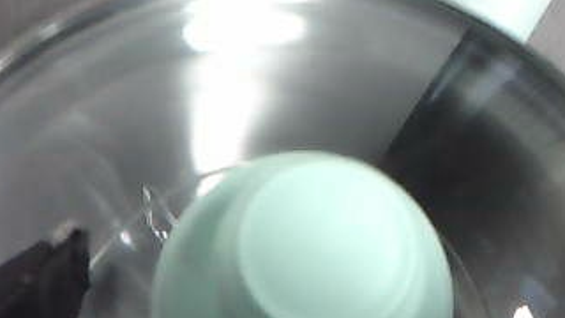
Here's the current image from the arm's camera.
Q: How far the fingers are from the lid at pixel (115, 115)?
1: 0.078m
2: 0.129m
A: 1
